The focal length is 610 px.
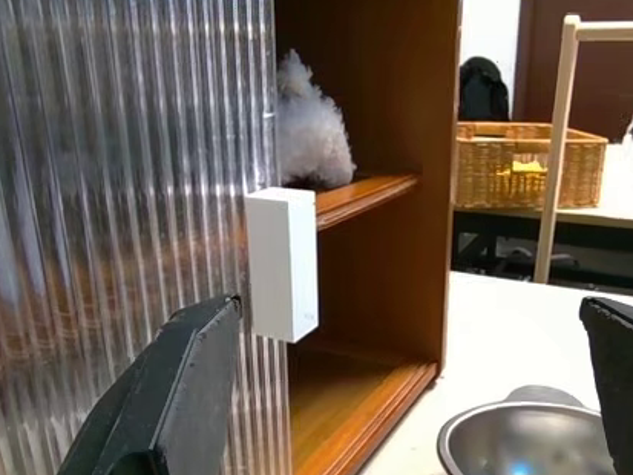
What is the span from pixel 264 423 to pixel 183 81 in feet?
0.509

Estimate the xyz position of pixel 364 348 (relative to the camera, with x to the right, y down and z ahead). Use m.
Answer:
(0.042, 0.098, 0.528)

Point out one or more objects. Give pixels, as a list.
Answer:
- wicker basket (528, 166)

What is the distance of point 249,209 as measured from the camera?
0.826 feet

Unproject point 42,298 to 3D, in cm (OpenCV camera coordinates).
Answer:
(-7.6, 1.7, 17.5)

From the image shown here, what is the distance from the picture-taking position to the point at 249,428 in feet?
0.885

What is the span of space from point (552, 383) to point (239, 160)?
1.193 feet

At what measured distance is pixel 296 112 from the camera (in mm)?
404

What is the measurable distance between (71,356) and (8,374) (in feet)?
0.064

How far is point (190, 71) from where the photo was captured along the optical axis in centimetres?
22.1

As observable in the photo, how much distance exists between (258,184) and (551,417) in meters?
0.247

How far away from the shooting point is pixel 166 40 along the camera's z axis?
0.209m

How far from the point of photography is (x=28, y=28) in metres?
0.165

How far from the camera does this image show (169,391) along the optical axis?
7.7 centimetres

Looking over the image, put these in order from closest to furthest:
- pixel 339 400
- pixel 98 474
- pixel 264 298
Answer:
pixel 98 474, pixel 264 298, pixel 339 400

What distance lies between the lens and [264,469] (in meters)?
0.285

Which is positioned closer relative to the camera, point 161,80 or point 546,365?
point 161,80

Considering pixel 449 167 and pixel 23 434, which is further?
pixel 449 167
